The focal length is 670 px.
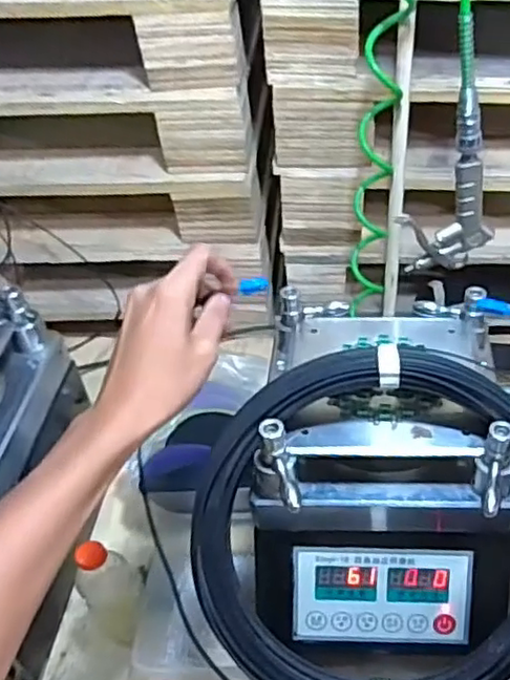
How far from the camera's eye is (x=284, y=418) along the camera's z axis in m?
0.531

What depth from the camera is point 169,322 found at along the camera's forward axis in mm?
474

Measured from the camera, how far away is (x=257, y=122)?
114.3cm

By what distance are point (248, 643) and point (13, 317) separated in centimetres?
38.4

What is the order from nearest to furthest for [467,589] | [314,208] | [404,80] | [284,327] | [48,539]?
[48,539] → [467,589] → [284,327] → [404,80] → [314,208]

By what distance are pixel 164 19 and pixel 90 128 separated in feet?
0.722

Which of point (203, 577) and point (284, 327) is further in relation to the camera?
point (284, 327)

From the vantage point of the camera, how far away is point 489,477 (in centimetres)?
48.0

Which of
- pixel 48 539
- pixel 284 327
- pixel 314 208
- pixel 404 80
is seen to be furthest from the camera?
pixel 314 208

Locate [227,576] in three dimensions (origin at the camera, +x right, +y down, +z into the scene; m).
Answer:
(-0.021, 0.198, 0.544)

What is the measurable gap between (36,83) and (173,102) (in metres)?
0.187

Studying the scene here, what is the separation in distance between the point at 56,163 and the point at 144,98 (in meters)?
0.192

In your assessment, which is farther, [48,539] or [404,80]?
[404,80]

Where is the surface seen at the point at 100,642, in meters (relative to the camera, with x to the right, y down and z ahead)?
(-0.155, 0.315, 0.688)

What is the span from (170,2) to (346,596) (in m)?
0.767

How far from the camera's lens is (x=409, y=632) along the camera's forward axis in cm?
54.4

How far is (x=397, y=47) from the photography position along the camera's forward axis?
33.17 inches

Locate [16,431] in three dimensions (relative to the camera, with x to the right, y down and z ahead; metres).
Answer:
(-0.216, 0.090, 0.656)

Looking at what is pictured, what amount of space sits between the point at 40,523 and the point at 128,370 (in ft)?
0.384

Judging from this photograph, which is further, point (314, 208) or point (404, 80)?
point (314, 208)

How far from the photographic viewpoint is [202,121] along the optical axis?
100.9 cm

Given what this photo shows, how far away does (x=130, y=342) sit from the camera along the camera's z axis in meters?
0.474

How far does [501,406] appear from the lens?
512 millimetres
